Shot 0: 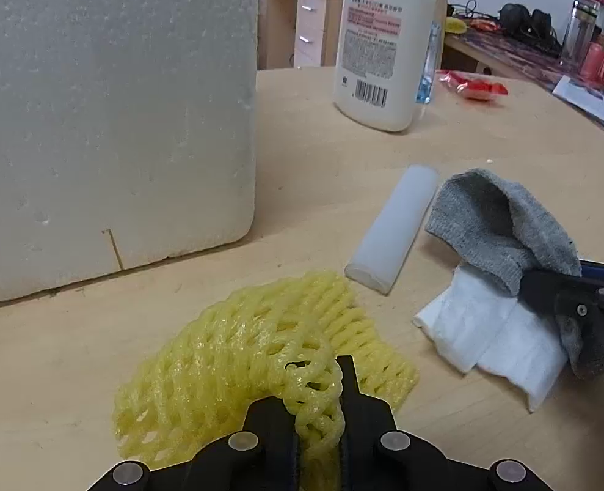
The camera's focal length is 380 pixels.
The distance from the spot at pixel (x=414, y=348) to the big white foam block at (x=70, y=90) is 0.16 metres.
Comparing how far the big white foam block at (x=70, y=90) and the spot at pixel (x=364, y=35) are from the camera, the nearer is the big white foam block at (x=70, y=90).
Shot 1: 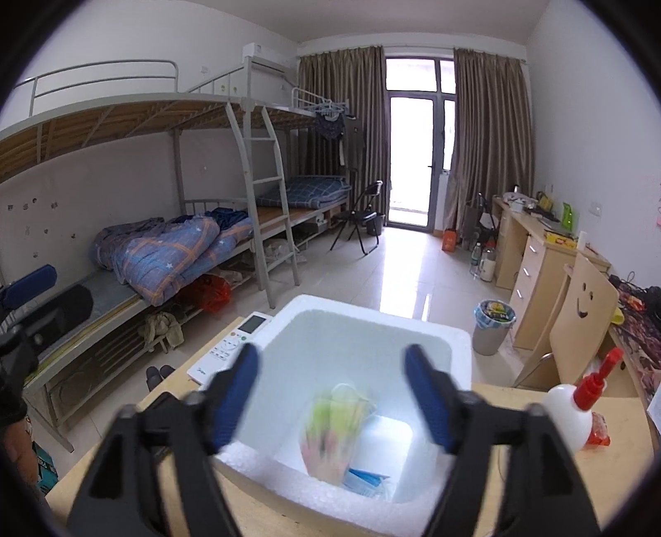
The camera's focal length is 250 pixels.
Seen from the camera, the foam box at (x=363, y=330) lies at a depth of 0.22 metres.
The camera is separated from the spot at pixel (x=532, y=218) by 1.54 metres.
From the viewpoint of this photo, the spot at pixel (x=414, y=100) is 2.61 metres away.
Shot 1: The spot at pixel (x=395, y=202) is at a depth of 3.37 metres.
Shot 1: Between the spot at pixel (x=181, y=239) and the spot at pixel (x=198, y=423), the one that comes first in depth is the spot at pixel (x=198, y=423).
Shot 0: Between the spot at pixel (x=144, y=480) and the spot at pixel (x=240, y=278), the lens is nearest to the spot at pixel (x=144, y=480).
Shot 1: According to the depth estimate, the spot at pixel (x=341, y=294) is 1.94 metres from the camera.
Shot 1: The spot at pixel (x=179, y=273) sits 1.09 metres from the camera.
